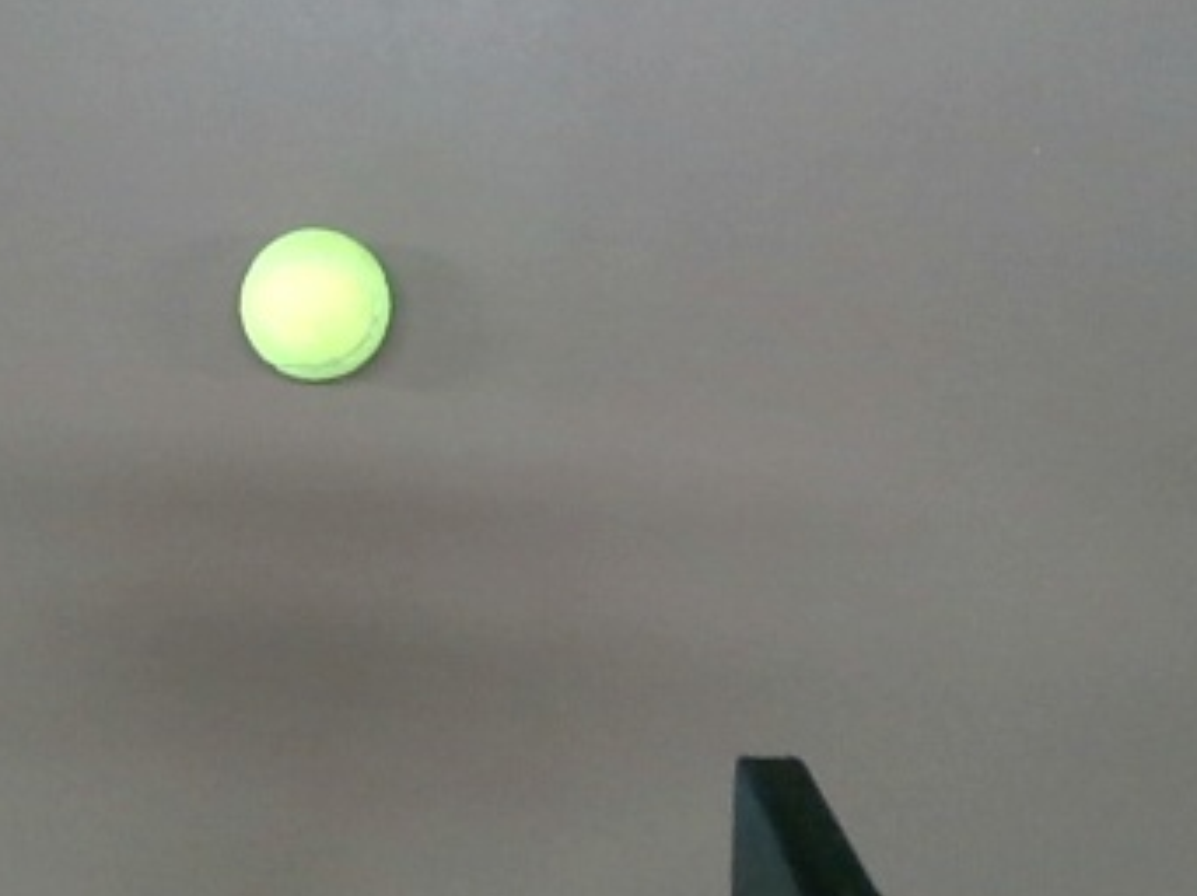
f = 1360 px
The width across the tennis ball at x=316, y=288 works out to 6.3 centimeters.
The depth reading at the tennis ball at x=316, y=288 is 57.8 centimeters.
